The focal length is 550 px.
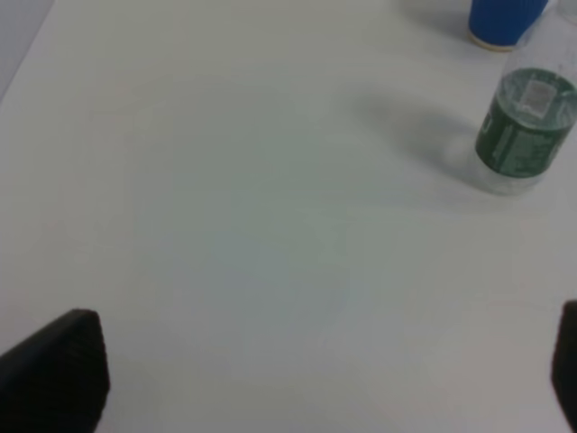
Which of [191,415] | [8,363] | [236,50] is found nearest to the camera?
[8,363]

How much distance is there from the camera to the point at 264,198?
1.338 feet

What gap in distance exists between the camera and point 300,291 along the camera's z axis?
358mm

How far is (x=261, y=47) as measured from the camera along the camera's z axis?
1.729 feet

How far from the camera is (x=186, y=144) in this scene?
1.452 ft

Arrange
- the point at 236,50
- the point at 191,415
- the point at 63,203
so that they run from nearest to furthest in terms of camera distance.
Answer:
the point at 191,415 → the point at 63,203 → the point at 236,50

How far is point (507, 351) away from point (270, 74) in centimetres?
31.0

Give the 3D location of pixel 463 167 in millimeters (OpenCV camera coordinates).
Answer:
(134, -41, 431)

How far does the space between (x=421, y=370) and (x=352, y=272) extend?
7.7cm

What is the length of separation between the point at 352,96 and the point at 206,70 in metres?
0.137

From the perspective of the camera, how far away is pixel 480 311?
1.153 feet

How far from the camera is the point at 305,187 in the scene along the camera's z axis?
416 millimetres

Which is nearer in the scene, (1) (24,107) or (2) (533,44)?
(2) (533,44)

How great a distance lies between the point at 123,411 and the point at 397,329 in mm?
167

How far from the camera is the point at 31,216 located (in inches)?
15.43

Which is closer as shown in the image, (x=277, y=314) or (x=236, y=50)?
(x=277, y=314)

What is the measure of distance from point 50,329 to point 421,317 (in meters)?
0.276

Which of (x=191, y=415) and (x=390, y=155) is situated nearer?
(x=191, y=415)

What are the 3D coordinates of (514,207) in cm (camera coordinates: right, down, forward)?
(16.3, -1.0, 40.7)

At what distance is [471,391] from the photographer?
12.53 inches

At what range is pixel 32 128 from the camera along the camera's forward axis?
450mm

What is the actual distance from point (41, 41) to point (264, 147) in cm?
25.9

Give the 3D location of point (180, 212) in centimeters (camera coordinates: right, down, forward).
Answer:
(-8.2, -0.5, 39.8)
